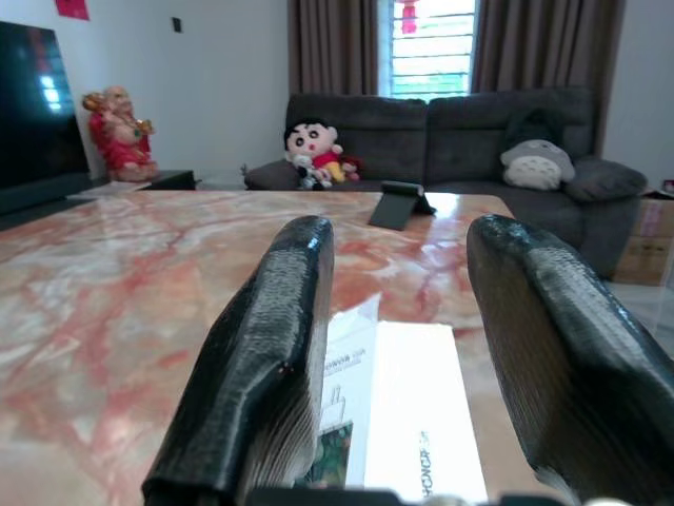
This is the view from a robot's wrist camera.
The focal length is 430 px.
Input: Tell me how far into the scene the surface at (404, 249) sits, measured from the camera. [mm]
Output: 579 millimetres
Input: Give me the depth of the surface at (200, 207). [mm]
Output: 852 millimetres
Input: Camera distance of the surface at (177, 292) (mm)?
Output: 476 millimetres
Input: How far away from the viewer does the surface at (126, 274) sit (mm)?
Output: 531 millimetres
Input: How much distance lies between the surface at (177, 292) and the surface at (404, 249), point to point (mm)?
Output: 292 millimetres
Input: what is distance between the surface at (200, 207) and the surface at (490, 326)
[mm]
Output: 829 millimetres
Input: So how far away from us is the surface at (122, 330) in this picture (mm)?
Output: 405 millimetres
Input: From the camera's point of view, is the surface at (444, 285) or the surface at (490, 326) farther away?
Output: the surface at (444, 285)
